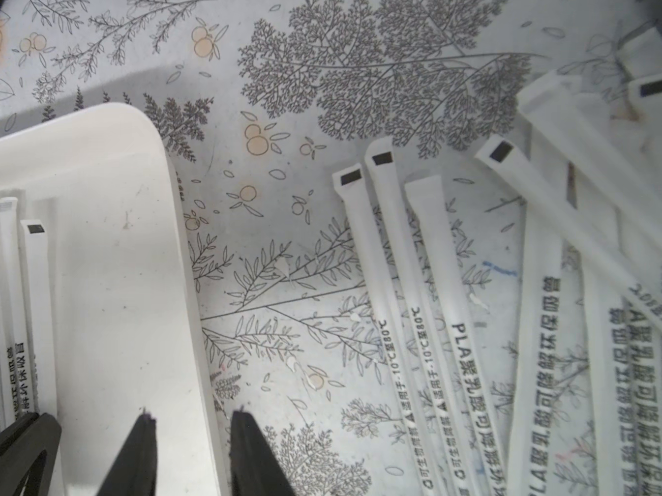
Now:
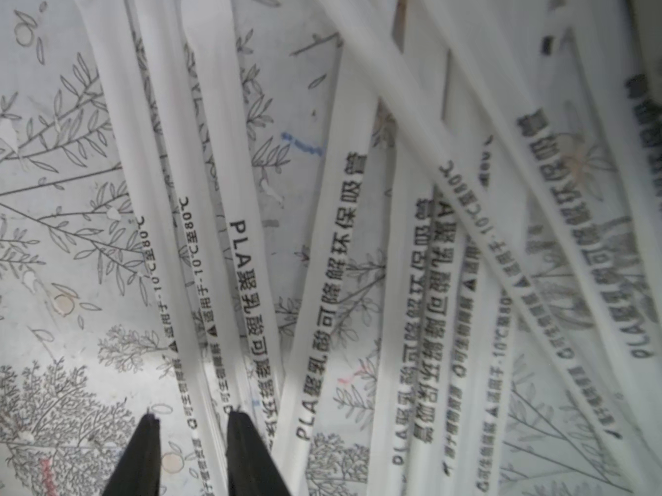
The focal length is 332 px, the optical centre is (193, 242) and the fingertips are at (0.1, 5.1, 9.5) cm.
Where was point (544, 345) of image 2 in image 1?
out of view
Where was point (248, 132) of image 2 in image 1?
[457, 262]
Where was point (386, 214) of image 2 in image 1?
[581, 319]
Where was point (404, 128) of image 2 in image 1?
[591, 260]
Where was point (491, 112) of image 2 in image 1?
out of view
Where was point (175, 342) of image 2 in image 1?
[411, 414]
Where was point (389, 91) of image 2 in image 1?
[574, 237]
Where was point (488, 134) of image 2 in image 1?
out of view
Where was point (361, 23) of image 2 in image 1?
[545, 197]
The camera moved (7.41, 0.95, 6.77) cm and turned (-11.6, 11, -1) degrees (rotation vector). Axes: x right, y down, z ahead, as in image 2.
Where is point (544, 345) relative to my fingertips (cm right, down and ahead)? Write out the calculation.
Match in image 1: out of view, so can't triangulate
Estimated depth ≈ 10.7 cm
Right of the camera ≈ 11.4 cm
Down from the camera ≈ 3.1 cm
From the fingertips = (right, down, depth) - fingertips = (11.4, 3.1, 10.7) - (0.1, 5.1, 9.5) = (11.3, -2.0, 1.2) cm
Would closing now pinch that exact spot? no
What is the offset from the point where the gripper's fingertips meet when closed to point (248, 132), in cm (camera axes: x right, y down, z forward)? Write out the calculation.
Match in image 1: (457, 262)
Lens distortion: small
Without the rotation = (457, 262) rotated by (11.6, -11, 1) degrees = (367, 199)
Disparity in x = 367 - 248 = 119 px
Pixels from centre = 367 - 193 = 174 px
Depth = (focal length * move right - pixels from centre * move ahead) / disparity = (332 * 7.41 - 174 * 6.77) / 119 = (2460.12 - 1177.98) / 119 = 1282.14 / 119 = 10.8 cm
Right of the camera ≈ 1.8 cm
Down from the camera ≈ -3.4 cm
From the fingertips = (right, down, depth) - fingertips = (1.8, -3.4, 10.8) - (0.1, 5.1, 9.5) = (1.7, -8.5, 1.3) cm
Would closing now pinch that exact spot? no
